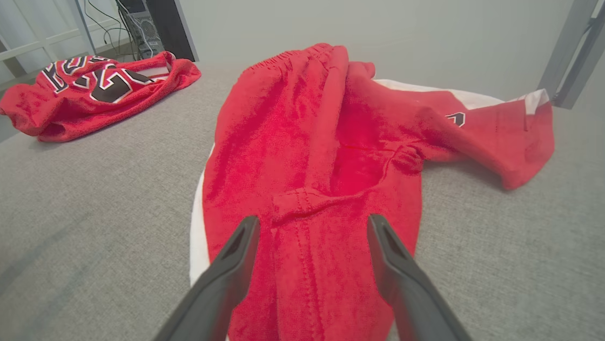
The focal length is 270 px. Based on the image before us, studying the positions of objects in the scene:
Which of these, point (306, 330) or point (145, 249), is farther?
point (145, 249)

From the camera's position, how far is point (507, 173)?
0.156m

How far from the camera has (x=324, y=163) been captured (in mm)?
161

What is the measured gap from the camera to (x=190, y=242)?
15.8 cm

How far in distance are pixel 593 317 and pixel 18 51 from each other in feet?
8.141

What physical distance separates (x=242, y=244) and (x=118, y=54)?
2.302 meters

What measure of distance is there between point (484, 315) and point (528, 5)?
51.9cm

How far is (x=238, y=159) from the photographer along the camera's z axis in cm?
20.0

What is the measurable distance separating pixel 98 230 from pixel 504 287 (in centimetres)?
24.4

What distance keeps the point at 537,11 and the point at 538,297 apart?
1.638 ft

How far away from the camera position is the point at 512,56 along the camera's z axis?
0.449 meters

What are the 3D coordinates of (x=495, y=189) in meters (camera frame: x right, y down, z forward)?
(0.121, 0.012, 0.162)

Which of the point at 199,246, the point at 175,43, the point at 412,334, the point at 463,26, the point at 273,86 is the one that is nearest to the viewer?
the point at 412,334

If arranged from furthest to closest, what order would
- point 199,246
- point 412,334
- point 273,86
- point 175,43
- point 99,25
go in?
1. point 99,25
2. point 175,43
3. point 273,86
4. point 199,246
5. point 412,334

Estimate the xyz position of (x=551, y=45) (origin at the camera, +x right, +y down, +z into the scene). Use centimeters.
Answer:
(40.5, -20.4, 41.2)

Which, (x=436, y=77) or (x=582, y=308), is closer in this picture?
(x=582, y=308)

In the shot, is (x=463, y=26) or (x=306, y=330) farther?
(x=463, y=26)

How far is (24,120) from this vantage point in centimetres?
27.4

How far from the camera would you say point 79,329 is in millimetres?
133

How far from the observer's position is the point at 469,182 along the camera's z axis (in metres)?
0.169

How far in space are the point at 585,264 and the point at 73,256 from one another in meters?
0.289

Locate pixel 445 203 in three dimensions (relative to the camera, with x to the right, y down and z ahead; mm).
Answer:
(86, 20, 159)

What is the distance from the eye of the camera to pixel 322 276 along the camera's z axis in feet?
0.358
